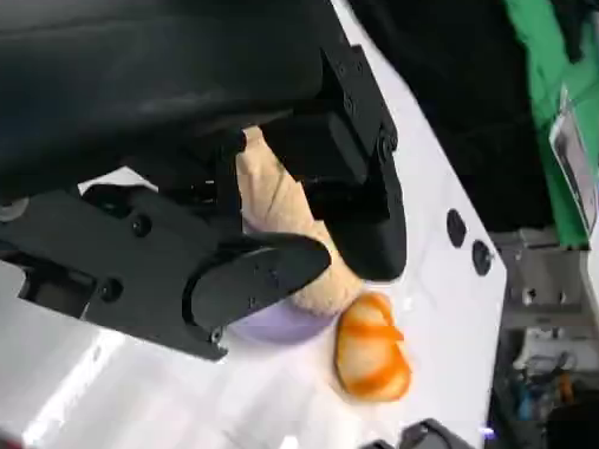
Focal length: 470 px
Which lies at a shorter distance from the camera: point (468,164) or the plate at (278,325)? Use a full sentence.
Measured from the camera, the closer of point (468,164) and the plate at (278,325) is the plate at (278,325).
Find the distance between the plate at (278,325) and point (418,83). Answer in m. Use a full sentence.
The actual distance between the plate at (278,325) and point (418,83) is close to 0.674 m.
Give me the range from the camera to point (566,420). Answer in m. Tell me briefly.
From the lens, point (566,420) is about 2.226 m away.
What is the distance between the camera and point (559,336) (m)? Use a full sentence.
From where the picture was taken, point (559,336) is about 2.305 m away.
